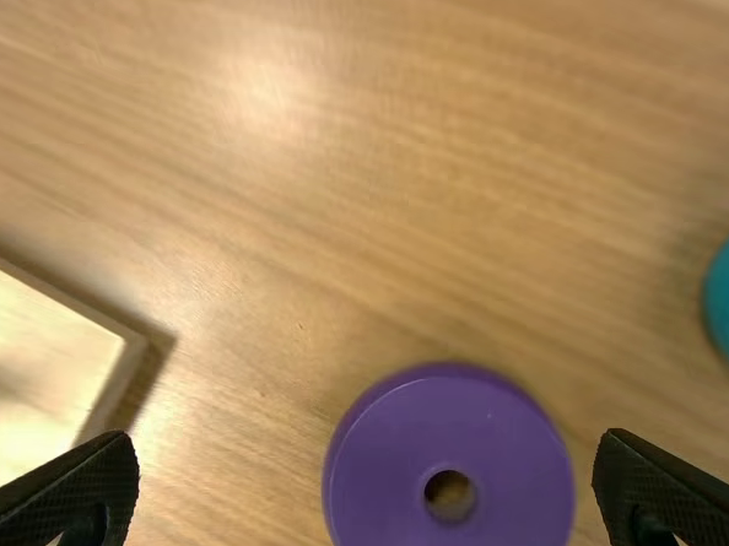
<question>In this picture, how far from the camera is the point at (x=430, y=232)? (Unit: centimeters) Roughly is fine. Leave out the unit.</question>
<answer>17</answer>
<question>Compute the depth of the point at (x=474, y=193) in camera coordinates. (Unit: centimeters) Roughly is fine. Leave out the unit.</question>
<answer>17</answer>
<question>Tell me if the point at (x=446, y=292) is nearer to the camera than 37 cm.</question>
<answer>Yes.</answer>
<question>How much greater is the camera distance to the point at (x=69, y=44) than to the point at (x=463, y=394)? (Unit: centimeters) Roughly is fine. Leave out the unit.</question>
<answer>4</answer>
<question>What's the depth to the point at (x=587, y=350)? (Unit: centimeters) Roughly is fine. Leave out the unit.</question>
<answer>16</answer>
